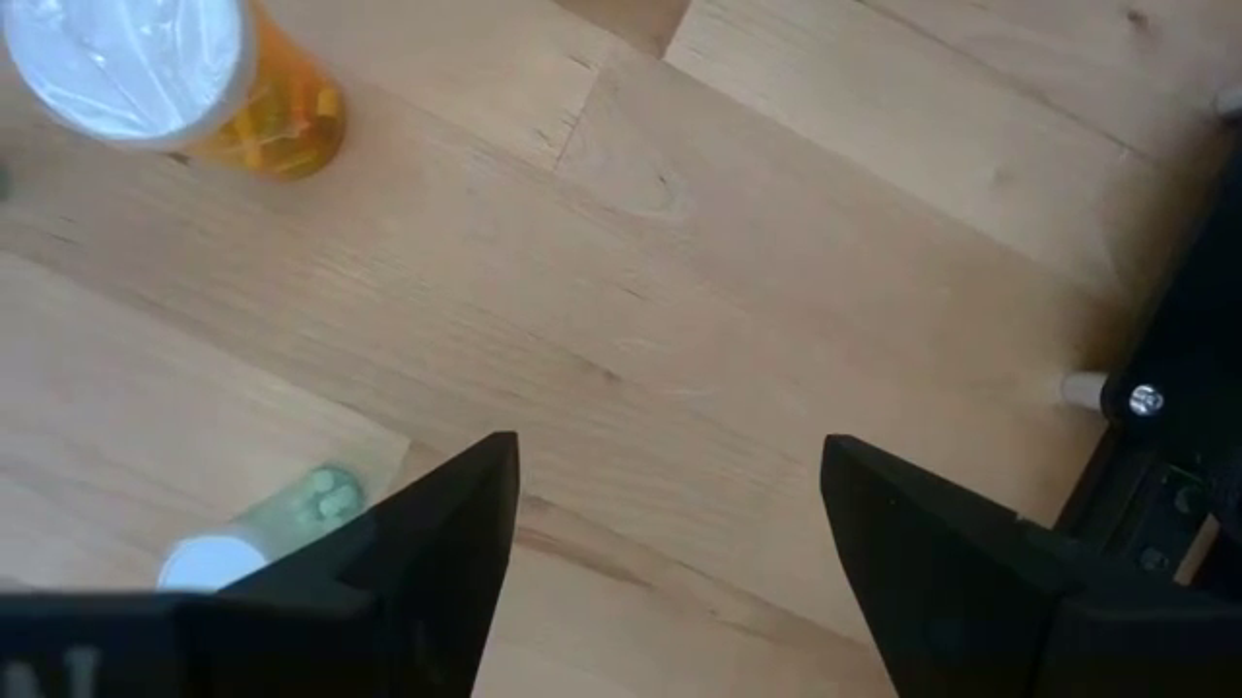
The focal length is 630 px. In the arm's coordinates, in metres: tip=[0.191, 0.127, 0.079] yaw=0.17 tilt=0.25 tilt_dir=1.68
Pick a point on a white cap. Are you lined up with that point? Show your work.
White cap: at (136, 66)
Spot straight below the gripper: (646, 374)
Error right in the image ≈ -0.105 m
Error up in the image ≈ 0.073 m
Image right, in the arm's axes = (cos(yaw), sin(yaw)) = (cos(0.17), sin(0.17)) = (0.986, 0.169)
Image up, in the arm's axes = (-sin(yaw), cos(yaw)) = (-0.169, 0.986)
Move = error right × image right + error up × image up = -0.105 × (0.986, 0.169) + 0.073 × (-0.169, 0.986) = (-0.116, 0.054) m
Target = tip + move = (0.191, 0.127) + (-0.116, 0.054) = (0.075, 0.181) m
Distance to move = √((-0.116)² + 0.054²) = 0.128 m
Lined up (within 0.02 m)? 0.128 ≥ 0.02, so no
